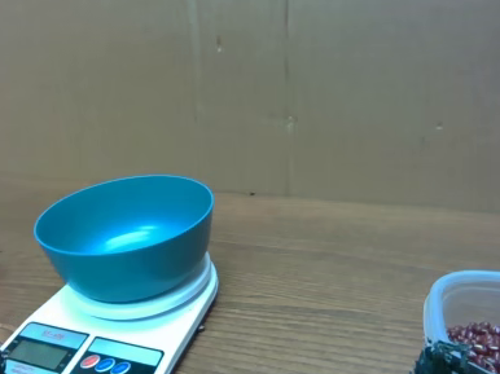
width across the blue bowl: 137 mm
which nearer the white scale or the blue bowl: The white scale
